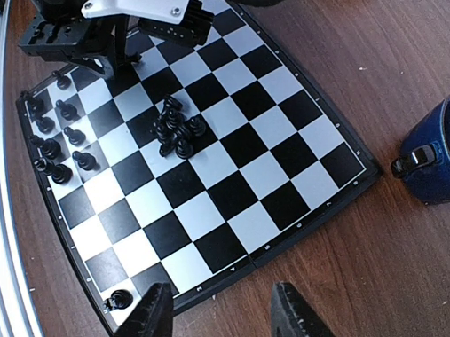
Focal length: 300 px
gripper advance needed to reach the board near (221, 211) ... 14 centimeters
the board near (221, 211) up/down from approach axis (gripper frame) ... down: 7 centimeters
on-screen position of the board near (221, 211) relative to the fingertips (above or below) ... above
